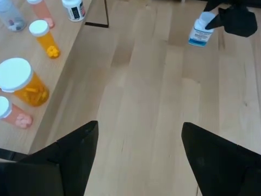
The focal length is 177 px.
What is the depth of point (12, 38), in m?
0.32
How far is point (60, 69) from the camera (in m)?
0.29
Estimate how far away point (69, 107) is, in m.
0.43
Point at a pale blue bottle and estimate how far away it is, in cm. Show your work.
Pixel: (201, 33)
Edges: (193, 25), (213, 33)
Apparent size = √((213 - 193)² + (33 - 25)²) = 22 px
True size ≈ 5.0 cm
Distance = focal length · true size / apparent size = 177 · 5.0 / 22 = 40.2 cm
